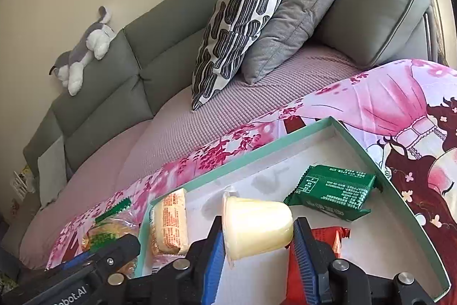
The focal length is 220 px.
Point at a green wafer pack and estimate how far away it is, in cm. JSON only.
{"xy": [330, 192], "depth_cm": 18.4}
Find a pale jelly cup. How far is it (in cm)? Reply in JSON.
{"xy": [258, 227], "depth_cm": 10.9}
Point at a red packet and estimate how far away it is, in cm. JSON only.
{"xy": [294, 288], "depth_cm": 13.8}
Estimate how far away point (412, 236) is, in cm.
13.6
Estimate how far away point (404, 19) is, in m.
0.302
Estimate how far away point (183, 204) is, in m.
0.277
